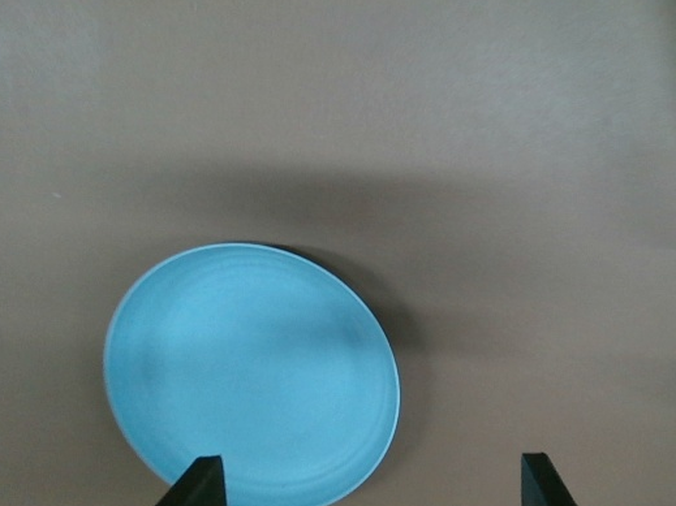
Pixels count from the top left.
How far to the side of the end effector does the light blue plate at 244,357 lie? Answer in a sentence.
It's 4.0 inches left.
Estimate how much forward motion is left before the fingertips draw even with the light blue plate at 244,357. Tell me briefly.
7.3 inches ahead.
